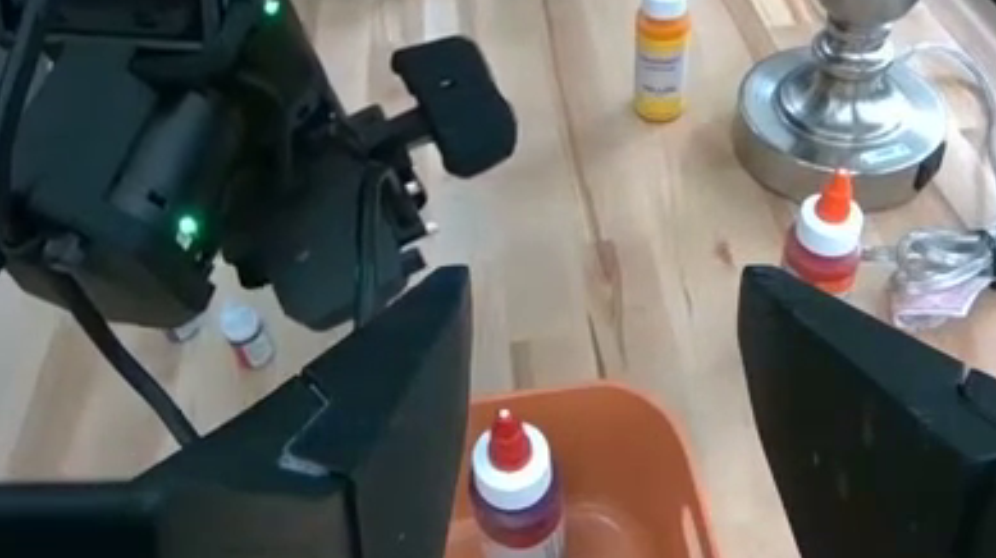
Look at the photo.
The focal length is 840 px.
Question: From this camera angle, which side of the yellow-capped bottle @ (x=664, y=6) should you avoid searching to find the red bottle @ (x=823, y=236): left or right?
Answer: left

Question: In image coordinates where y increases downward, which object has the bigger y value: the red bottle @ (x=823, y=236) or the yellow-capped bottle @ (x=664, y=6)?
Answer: the red bottle

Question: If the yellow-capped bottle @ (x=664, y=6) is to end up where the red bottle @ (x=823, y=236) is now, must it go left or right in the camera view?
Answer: right

